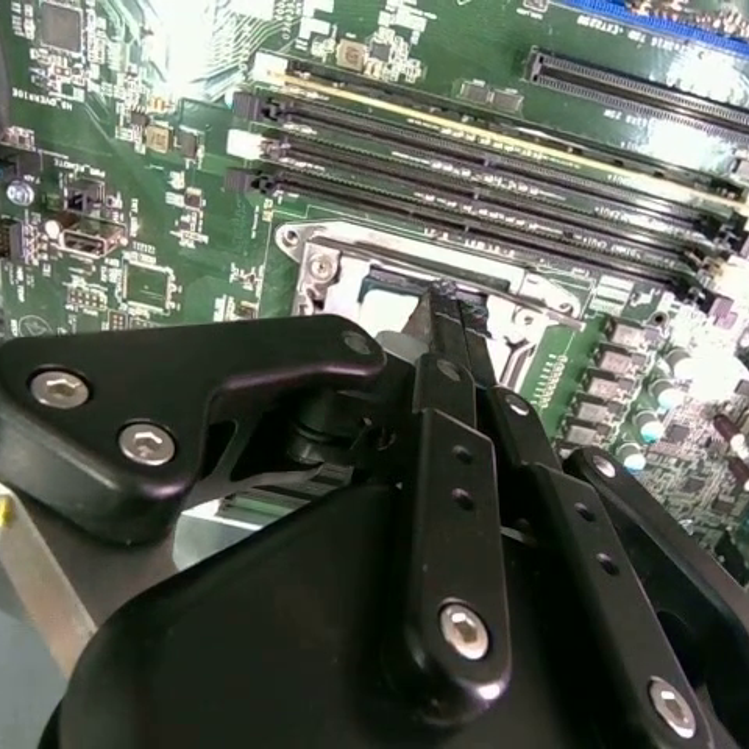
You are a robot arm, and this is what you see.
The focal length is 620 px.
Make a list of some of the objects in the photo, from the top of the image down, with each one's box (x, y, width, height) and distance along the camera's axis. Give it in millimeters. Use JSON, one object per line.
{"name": "black expansion slot", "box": [253, 100, 490, 140], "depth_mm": 187}
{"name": "black expansion slot", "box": [278, 137, 432, 128], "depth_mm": 188}
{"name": "black expansion slot", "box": [226, 170, 487, 139], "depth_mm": 193}
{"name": "cylindrical capacitor", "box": [665, 348, 31, 33], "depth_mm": 207}
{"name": "cylindrical capacitor", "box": [649, 379, 36, 33], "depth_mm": 213}
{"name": "cylindrical capacitor", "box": [634, 410, 31, 35], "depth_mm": 220}
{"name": "cylindrical capacitor", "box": [712, 414, 34, 39], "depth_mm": 222}
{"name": "cylindrical capacitor", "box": [616, 443, 32, 30], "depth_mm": 226}

